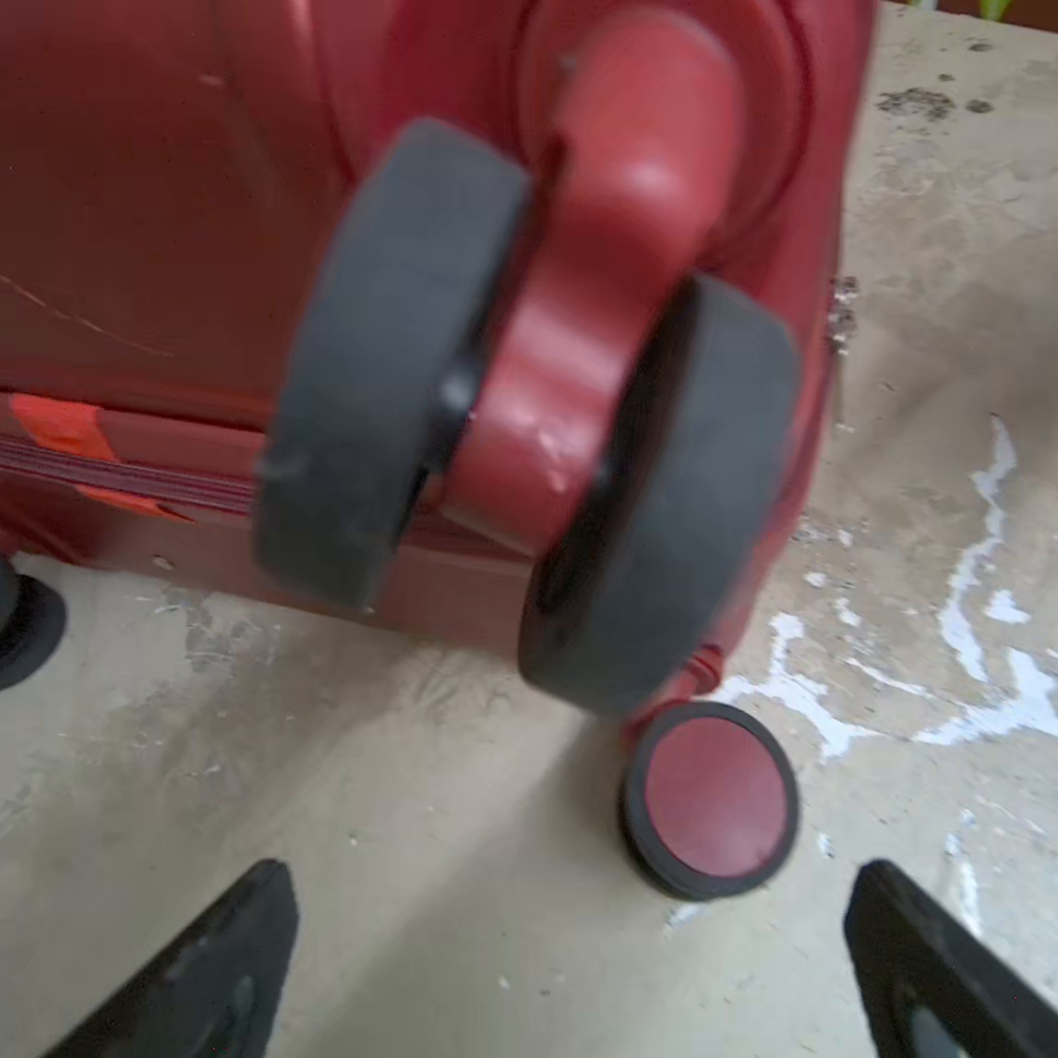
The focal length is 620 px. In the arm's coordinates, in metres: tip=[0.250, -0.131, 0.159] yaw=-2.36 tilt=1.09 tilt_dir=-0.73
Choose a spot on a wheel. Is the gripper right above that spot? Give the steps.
Wheel: pixel (708, 794)
Going straight down, the gripper lands at: (621, 968)
Error right in the image ≈ 0.032 m
Error up in the image ≈ 0.041 m
Image right, in the arm's axes = (cos(yaw), sin(yaw)) = (cos(-2.36), sin(-2.36)) = (-0.710, -0.704)
Image up, in the arm's axes = (-sin(yaw), cos(yaw)) = (0.704, -0.710)
Move = error right × image right + error up × image up = 0.032 × (-0.710, -0.704) + 0.041 × (0.704, -0.710) = (0.006, -0.052) m
Goal = tip + move = (0.250, -0.131) + (0.006, -0.052) = (0.256, -0.183) m
Length of the move = √(0.006² + (-0.052)²) = 0.052 m
Lined up (within 0.02 m)? 0.052 ≥ 0.02, so no
